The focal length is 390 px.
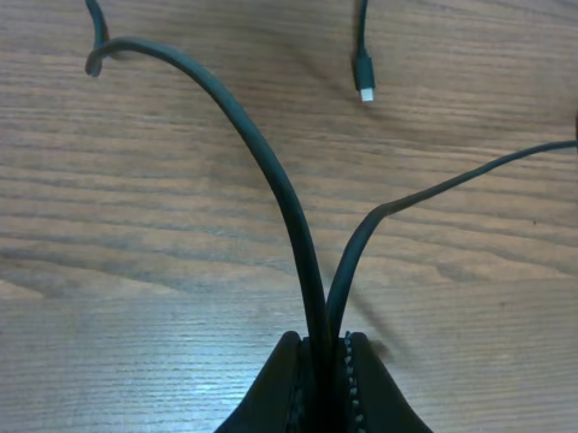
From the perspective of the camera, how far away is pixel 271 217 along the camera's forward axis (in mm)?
248

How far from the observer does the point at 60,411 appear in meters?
0.234

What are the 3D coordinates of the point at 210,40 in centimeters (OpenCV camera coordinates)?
(-4.9, -11.0, 24.9)

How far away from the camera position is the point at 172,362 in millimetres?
240

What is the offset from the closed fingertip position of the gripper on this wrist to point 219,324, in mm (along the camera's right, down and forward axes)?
(-50, 32, 148)

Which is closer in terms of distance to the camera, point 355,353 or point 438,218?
point 355,353

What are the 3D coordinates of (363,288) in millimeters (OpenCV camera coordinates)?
(48, 46, 250)

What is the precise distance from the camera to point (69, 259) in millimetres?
238

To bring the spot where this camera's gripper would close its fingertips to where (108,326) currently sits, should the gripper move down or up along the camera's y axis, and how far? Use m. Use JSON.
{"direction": "down", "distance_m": 0.030}

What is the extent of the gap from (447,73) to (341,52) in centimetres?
7.6

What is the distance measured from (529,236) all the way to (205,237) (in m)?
0.222

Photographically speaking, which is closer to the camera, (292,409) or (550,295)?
(292,409)

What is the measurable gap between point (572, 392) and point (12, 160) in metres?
0.395

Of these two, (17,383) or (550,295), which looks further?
(550,295)

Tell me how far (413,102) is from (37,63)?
23.1 centimetres

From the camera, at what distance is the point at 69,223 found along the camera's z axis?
0.239 metres

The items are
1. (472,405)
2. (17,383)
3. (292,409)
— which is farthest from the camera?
(472,405)

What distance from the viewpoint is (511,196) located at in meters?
0.262

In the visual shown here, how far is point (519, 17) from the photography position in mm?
269

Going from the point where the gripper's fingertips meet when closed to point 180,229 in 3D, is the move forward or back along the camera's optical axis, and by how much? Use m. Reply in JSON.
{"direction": "forward", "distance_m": 0.149}

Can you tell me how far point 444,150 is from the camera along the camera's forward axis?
0.260 m

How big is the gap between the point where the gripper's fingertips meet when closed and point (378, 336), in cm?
17.0

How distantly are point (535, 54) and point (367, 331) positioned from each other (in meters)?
0.233

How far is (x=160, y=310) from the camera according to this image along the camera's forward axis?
0.241 metres

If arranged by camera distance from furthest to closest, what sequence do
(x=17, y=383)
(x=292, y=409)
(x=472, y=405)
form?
(x=472, y=405) → (x=17, y=383) → (x=292, y=409)

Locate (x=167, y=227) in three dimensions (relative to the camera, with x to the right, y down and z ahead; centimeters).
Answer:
(-7.2, 0.7, 24.3)

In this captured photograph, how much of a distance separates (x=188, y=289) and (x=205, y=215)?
0.045m
